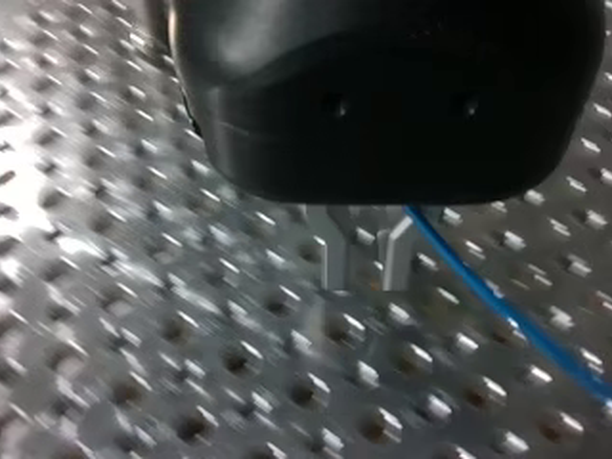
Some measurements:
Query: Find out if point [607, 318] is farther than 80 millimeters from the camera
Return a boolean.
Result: True
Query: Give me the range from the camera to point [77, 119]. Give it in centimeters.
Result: 20.6 centimeters
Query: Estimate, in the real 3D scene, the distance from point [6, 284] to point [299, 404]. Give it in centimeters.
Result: 9.0 centimeters
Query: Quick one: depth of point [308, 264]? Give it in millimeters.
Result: 171 millimeters
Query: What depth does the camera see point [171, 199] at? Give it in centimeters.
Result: 18.5 centimeters
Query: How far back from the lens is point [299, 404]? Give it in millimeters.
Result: 146 millimeters
